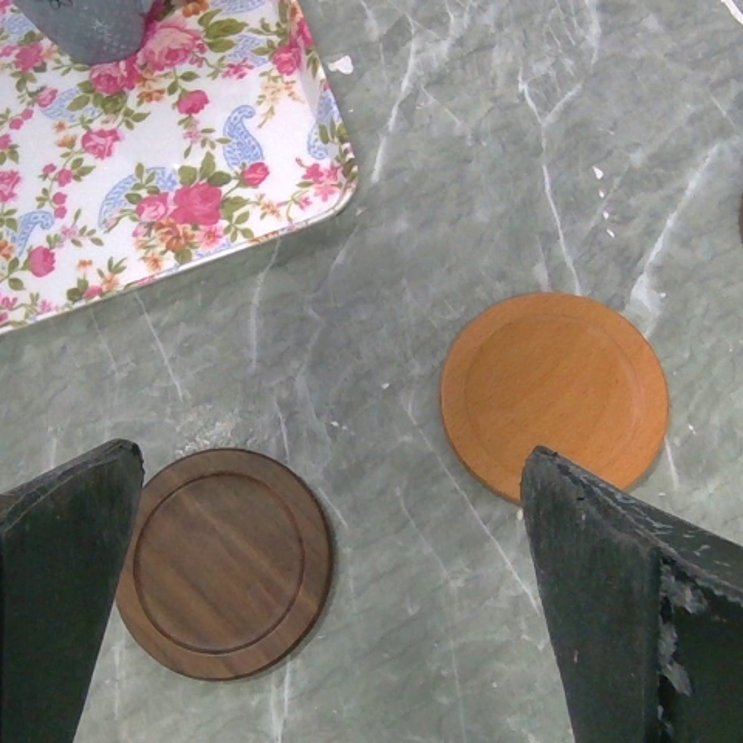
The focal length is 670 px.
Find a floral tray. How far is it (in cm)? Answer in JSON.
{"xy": [93, 177], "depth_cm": 32.6}
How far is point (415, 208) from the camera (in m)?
0.31
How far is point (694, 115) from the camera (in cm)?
30.4
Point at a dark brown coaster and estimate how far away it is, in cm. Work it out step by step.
Location: (226, 576)
Edges: (201, 679), (257, 454)
Span in the image = √((257 − 201)² + (679 − 454)²) = 232 px
Real span ≈ 8.9 cm
Distance from the camera = focal length × real span / span in the image = 670 × 8.9 / 232 = 25.7 cm
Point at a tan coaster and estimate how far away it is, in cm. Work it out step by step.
Location: (554, 380)
Edges: (441, 409), (664, 379)
Span in the image = √((664 − 441)² + (409 − 379)²) = 225 px
Real span ≈ 8.9 cm
Distance from the camera = focal length × real span / span in the image = 670 × 8.9 / 225 = 26.5 cm
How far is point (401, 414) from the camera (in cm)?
28.1
